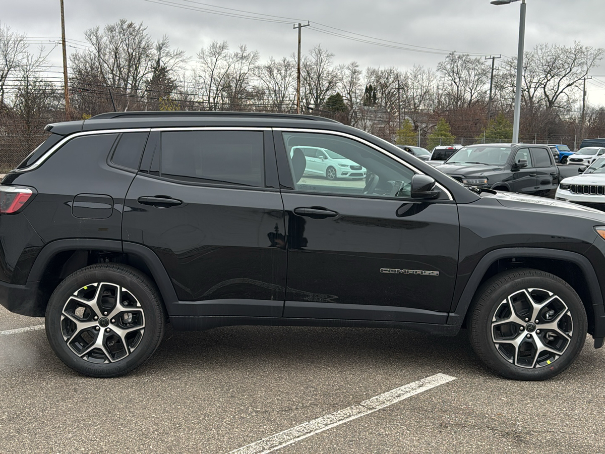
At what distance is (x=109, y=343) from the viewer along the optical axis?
4126 millimetres

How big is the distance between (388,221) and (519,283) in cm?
98

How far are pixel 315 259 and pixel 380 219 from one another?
0.52m

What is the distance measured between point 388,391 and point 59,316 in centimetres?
228

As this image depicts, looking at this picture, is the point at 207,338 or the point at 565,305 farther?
the point at 207,338

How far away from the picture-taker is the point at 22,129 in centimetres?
3110

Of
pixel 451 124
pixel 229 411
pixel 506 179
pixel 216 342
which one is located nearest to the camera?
pixel 229 411

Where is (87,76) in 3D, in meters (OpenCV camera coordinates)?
(-18.03, -12.62, 49.81)

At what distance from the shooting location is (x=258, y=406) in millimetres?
3686

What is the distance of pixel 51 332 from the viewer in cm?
405

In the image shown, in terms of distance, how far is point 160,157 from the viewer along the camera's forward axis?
4.19 m

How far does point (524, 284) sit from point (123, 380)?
2824mm

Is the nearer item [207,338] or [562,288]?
[562,288]

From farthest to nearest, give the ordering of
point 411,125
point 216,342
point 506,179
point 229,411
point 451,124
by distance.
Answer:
1. point 451,124
2. point 411,125
3. point 506,179
4. point 216,342
5. point 229,411

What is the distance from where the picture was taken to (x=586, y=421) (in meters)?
3.52

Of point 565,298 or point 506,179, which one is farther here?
point 506,179

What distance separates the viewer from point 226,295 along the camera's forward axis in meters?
4.11

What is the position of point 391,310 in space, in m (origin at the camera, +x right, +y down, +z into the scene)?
(0.62, 0.58, 4.12)

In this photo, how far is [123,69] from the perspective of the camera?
56.1 metres

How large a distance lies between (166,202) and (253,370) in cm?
135

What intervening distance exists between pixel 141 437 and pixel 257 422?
2.13ft

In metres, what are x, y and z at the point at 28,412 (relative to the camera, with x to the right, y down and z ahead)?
(-1.64, 1.11, 3.56)

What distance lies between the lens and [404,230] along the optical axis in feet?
13.3
